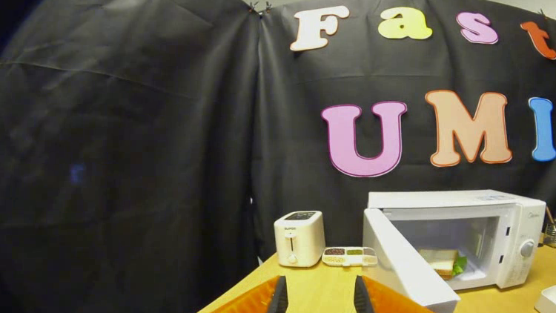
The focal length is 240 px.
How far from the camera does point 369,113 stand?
2.500 ft

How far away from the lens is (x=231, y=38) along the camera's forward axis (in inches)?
34.47

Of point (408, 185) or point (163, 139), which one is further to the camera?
point (408, 185)

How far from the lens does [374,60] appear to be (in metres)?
0.780

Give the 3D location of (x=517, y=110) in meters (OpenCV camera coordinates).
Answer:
(0.834, -0.219, 0.502)

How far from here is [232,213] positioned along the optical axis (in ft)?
2.657

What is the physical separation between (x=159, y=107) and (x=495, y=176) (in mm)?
1079

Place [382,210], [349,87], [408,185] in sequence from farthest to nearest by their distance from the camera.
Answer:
[349,87] → [408,185] → [382,210]

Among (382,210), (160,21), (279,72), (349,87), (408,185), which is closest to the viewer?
(382,210)

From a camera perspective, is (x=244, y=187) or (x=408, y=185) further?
(x=244, y=187)

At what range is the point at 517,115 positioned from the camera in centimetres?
50.3

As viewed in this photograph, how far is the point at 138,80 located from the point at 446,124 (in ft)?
3.027

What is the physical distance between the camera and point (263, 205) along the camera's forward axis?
2.988ft

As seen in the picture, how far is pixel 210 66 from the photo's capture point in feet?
2.507

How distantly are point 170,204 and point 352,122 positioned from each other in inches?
25.50

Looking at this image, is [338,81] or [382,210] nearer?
[382,210]

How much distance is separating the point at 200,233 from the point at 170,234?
111mm

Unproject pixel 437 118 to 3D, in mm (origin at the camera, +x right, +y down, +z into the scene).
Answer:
(512, -156, 643)

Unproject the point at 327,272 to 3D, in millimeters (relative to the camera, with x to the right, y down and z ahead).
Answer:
(128, 370, 582)

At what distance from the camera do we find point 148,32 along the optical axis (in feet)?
1.668

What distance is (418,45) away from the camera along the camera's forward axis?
0.705 metres

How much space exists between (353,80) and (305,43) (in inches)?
13.06

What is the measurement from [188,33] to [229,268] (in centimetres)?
91.3
